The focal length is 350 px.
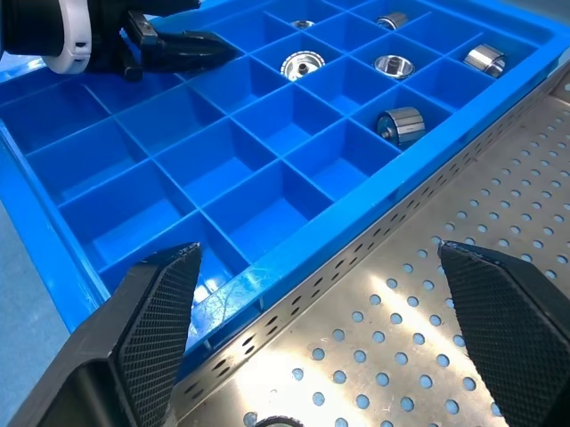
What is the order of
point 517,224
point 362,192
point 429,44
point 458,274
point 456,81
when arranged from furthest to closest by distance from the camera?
point 429,44
point 456,81
point 517,224
point 362,192
point 458,274

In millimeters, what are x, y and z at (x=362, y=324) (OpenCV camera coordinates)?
(45, 62, 195)

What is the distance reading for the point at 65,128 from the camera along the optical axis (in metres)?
0.266

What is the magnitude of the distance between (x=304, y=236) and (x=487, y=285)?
8.6cm

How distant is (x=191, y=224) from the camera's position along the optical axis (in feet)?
0.621

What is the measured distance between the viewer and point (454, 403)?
174 millimetres

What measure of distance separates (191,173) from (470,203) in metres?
0.197

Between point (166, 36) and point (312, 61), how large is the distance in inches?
4.53

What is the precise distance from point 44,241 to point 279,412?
13.5 centimetres

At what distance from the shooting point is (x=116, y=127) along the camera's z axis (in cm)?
24.0

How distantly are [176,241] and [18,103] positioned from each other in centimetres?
16.1

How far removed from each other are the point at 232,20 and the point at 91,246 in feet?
0.763

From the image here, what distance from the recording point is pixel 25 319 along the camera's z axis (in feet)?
0.636

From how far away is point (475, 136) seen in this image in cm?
22.5

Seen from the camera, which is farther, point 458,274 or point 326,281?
point 326,281

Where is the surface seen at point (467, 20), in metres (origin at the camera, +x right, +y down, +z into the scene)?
(0.158, -0.164, 0.293)

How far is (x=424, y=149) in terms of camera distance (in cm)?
19.1

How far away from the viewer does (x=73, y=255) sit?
154 millimetres

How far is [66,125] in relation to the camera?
0.265 metres

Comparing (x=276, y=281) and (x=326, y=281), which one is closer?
(x=276, y=281)

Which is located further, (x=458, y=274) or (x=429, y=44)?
(x=429, y=44)

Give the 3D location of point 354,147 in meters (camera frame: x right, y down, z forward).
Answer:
(0.051, -0.046, 0.241)

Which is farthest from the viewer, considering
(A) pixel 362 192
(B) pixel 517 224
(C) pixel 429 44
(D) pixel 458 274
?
(C) pixel 429 44
